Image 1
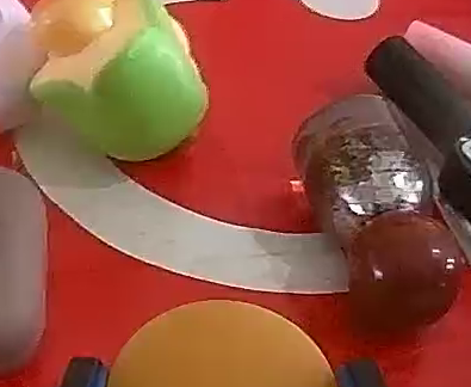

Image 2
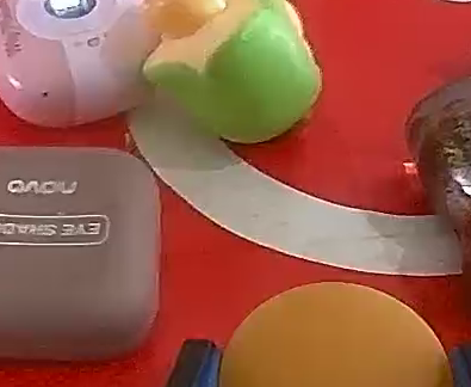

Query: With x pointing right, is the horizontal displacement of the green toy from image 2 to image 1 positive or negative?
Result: Negative
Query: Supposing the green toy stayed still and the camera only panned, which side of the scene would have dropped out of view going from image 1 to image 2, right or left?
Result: Right
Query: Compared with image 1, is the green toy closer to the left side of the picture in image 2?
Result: No
